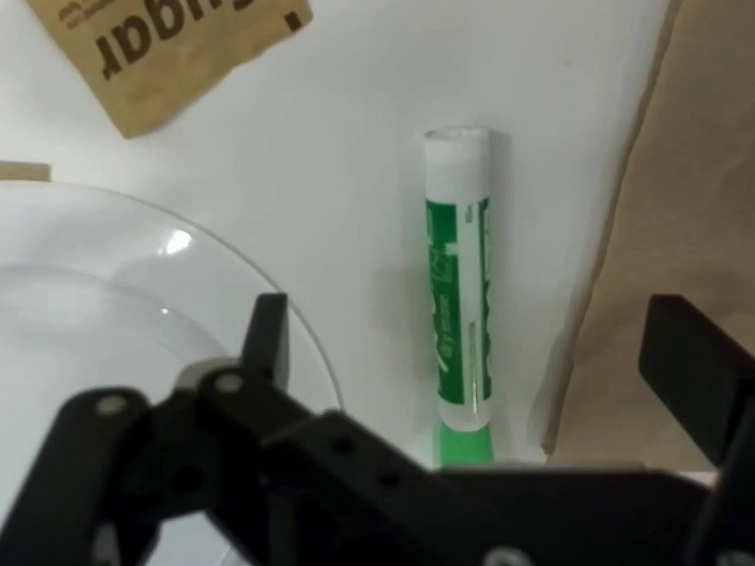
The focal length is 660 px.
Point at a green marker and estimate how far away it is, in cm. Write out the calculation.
Location: (456, 145)
Endpoints: (433, 296), (487, 295)
Size in pixels = √((487 - 433)² + (296 - 295)²) = 54 px
Actual size ≈ 1.6 cm
Distance = focal length · actual size / size in pixels = 660 · 1.6 / 54 = 19.6 cm
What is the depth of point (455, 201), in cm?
18.7
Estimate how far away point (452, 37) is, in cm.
18.4
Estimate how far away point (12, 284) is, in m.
0.194
